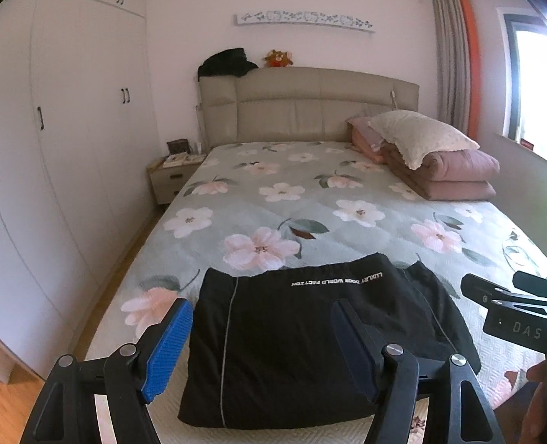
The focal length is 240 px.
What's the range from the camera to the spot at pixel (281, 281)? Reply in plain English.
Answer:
About 48.0 centimeters.
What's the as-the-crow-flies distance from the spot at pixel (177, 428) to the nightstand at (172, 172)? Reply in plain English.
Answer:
Somewhere around 184.8 centimeters.
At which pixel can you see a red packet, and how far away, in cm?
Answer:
I can't answer that: there isn't a red packet in the photo.
